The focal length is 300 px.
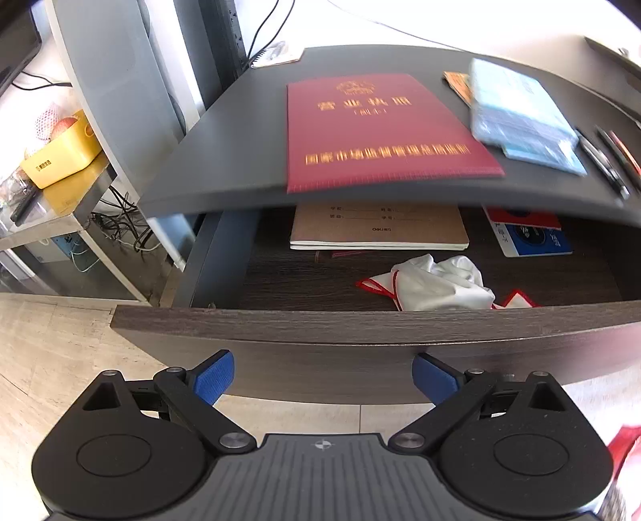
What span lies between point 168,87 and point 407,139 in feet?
1.284

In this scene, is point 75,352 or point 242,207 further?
point 75,352

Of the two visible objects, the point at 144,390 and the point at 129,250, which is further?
the point at 129,250

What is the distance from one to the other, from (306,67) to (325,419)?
2.344 feet

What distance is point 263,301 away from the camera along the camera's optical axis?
0.304 metres

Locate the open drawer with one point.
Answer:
(361, 327)

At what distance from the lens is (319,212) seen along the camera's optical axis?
322mm

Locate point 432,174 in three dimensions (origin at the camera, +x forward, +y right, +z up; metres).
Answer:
(0.172, 0.069, 0.069)

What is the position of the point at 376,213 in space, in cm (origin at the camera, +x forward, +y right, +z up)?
(31.6, 5.7, 7.5)

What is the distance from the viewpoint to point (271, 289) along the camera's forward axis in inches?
12.22

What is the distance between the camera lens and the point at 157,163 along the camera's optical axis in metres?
0.446

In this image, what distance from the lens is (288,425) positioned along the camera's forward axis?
659mm

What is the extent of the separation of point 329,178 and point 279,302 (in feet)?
0.515

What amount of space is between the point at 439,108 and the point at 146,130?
0.446 m

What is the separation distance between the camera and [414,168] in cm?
17.6

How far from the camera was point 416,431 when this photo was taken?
0.064 m

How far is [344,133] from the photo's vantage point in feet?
0.679

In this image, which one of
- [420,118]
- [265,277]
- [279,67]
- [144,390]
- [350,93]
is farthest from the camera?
[279,67]
